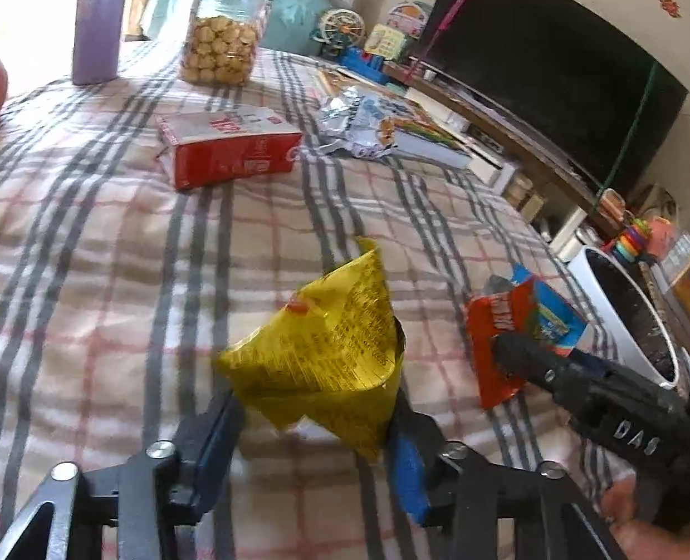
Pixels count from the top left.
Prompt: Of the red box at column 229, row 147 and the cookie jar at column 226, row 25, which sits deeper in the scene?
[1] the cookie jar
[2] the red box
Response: [1] the cookie jar

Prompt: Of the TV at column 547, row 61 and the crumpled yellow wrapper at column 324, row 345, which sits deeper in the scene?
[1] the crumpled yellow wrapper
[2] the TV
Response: [2] the TV

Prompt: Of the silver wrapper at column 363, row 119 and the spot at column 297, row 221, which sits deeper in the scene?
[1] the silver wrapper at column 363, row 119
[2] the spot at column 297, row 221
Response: [1] the silver wrapper at column 363, row 119

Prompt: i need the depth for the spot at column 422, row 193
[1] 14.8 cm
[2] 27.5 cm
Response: [2] 27.5 cm

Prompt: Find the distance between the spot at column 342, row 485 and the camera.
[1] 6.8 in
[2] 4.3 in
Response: [2] 4.3 in

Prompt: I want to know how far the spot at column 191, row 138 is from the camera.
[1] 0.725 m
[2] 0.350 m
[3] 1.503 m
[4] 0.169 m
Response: [4] 0.169 m

